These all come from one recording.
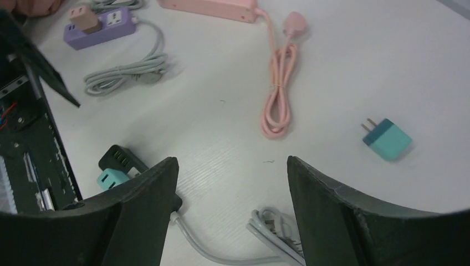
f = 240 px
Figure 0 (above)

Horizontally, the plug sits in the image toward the right.
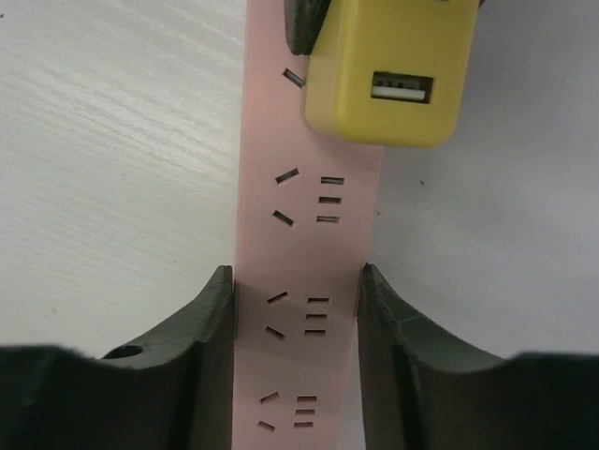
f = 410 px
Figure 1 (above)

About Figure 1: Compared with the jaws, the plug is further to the right in the image.
